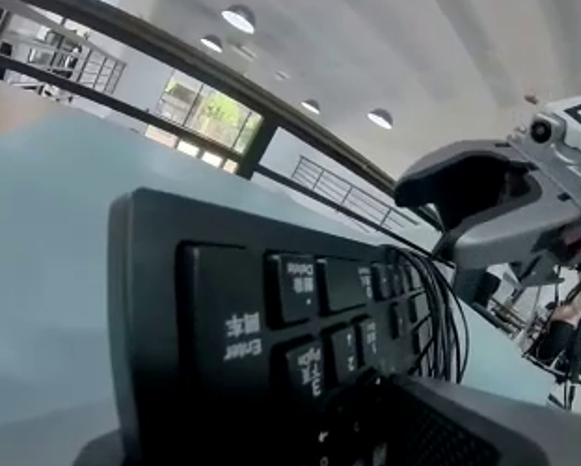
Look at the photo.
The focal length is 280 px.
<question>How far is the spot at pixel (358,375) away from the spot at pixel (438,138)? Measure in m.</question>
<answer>5.94</answer>
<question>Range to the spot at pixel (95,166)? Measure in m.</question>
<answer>0.32</answer>
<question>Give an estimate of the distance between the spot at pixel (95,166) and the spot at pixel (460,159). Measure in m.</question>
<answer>0.40</answer>
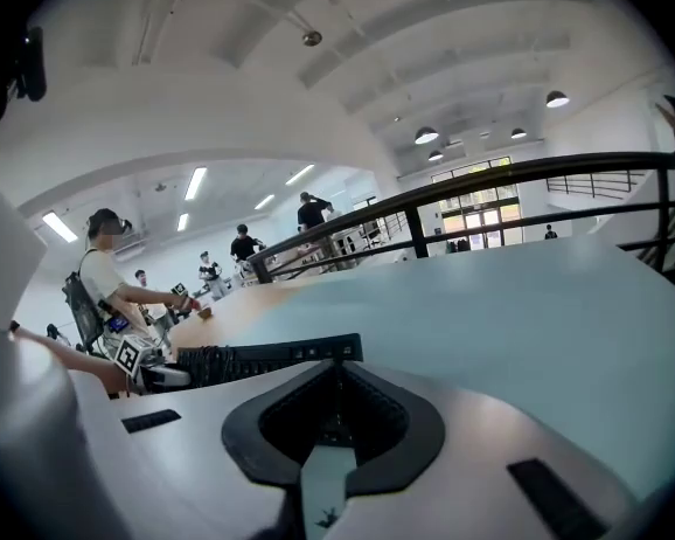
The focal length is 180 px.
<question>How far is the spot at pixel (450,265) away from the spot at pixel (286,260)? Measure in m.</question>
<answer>2.14</answer>
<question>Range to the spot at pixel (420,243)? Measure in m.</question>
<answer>0.75</answer>
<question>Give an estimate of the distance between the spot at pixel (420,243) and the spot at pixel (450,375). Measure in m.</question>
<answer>0.66</answer>
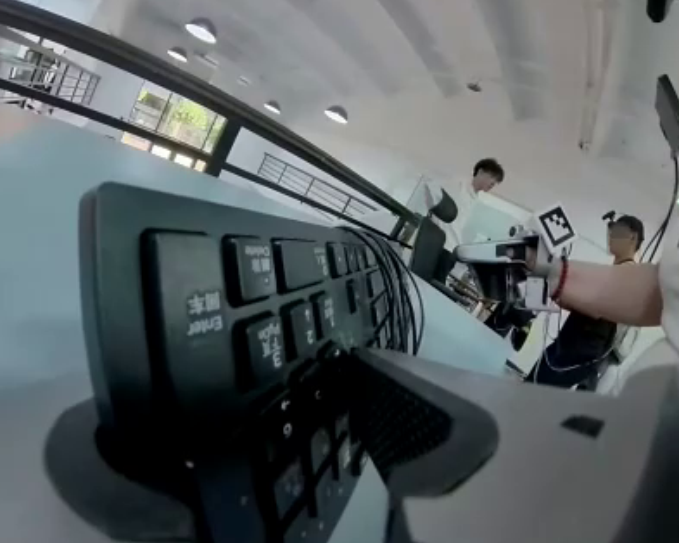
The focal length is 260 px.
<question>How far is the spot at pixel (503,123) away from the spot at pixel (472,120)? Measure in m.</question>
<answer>0.54</answer>
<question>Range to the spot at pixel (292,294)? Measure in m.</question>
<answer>0.11</answer>
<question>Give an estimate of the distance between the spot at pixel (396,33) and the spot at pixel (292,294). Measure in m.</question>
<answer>4.59</answer>
